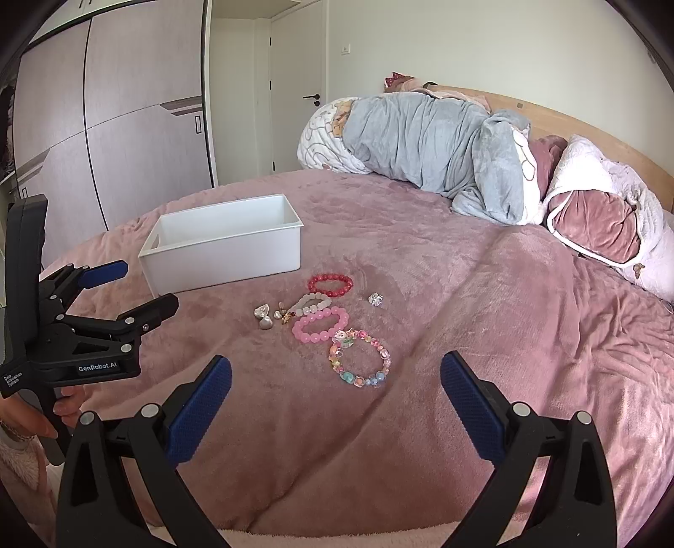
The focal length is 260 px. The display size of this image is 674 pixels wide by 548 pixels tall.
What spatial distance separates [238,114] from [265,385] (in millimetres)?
2700

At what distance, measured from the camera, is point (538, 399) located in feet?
0.703

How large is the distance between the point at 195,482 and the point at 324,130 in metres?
1.207

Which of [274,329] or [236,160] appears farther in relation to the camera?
[236,160]

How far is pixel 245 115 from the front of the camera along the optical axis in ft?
7.021

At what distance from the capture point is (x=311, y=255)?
513 mm

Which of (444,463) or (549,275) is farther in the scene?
(549,275)

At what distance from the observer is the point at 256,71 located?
1.928 meters

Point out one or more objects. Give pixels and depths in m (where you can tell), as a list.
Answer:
- empty white box (236, 257): 0.416 m
- pink bead bracelet (321, 323)
- multicolour bead bracelet (359, 358)
- white bead bracelet (311, 304)
- red bead bracelet (331, 284)

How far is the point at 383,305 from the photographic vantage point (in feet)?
1.195

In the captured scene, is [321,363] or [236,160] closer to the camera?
[321,363]

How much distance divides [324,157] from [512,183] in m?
0.789

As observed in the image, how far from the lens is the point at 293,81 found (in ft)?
6.134

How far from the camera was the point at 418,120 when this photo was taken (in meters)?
0.841

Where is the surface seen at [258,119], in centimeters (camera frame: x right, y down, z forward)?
(-82.7, -169.0, 226.7)

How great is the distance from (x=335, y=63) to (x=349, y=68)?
163mm

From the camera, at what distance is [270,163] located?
2635mm

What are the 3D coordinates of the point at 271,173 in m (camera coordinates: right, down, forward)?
(-0.741, -1.206, 2.705)
